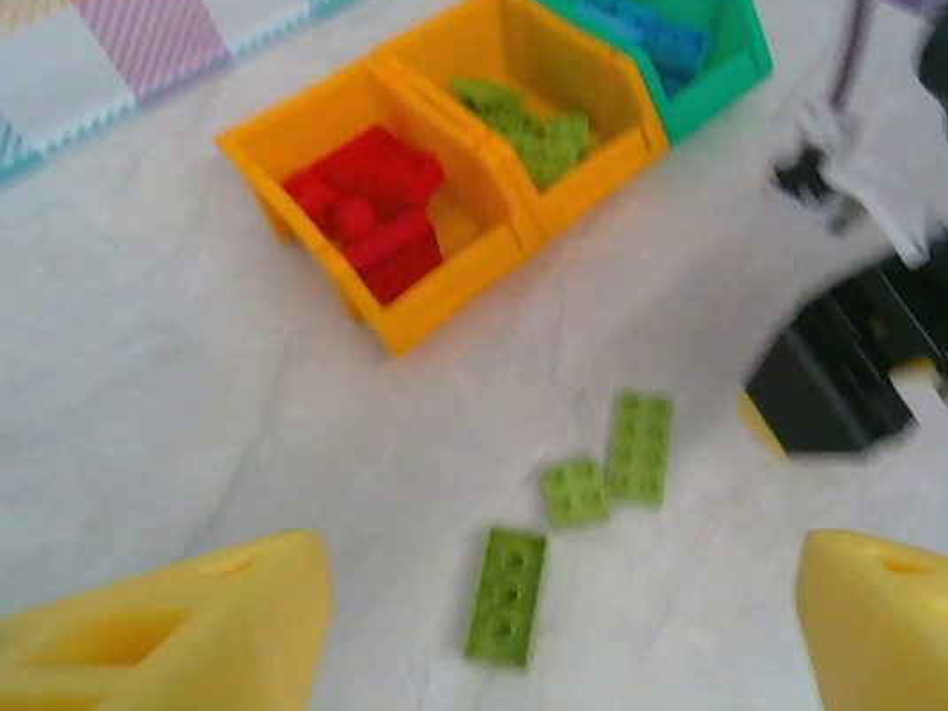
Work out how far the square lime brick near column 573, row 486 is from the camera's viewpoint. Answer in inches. 14.7
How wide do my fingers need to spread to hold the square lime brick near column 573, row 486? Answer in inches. 1.2
